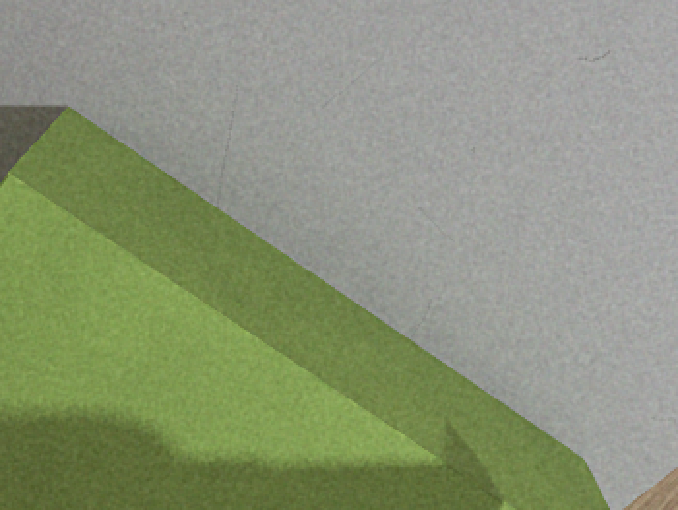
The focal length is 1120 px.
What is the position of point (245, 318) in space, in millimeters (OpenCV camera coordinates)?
(-17, 11, 199)

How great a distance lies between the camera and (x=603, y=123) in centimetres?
24.3

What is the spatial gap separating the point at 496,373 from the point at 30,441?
0.363 feet

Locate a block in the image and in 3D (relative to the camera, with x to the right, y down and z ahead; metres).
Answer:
(235,443), at (-0.019, 0.034, 0.201)

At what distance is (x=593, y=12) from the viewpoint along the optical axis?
0.235 metres

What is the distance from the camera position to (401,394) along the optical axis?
22.1cm

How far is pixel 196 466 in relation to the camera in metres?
0.202

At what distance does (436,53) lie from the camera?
236 millimetres

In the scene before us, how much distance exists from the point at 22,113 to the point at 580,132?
12.0 cm

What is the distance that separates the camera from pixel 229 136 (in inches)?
9.44

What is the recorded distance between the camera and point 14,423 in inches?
7.79

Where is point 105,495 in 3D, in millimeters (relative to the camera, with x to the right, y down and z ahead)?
(-42, 44, 203)

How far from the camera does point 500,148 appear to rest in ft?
0.799
